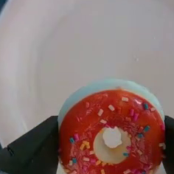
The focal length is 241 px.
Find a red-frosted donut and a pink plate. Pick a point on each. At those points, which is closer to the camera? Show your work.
Red-frosted donut: pixel (112, 143), depth ≈ 10.1 cm
Pink plate: pixel (78, 38), depth ≈ 18.7 cm
Depths: 10.1 < 18.7
Closer: red-frosted donut
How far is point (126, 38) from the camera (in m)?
0.182
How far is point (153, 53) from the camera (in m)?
0.180
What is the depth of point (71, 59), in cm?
18.9
